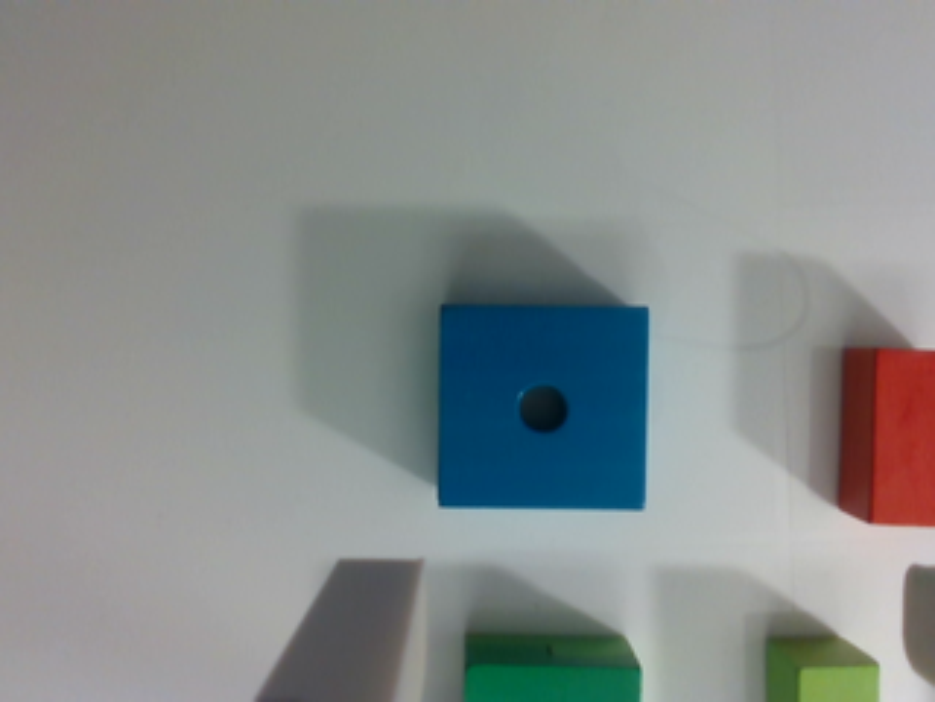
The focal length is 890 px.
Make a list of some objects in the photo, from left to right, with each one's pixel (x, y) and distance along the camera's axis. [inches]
- green block: [501, 668]; 11.9 in
- blue block: [542, 408]; 12.3 in
- lime green block: [796, 668]; 12.1 in
- red block: [886, 472]; 11.9 in

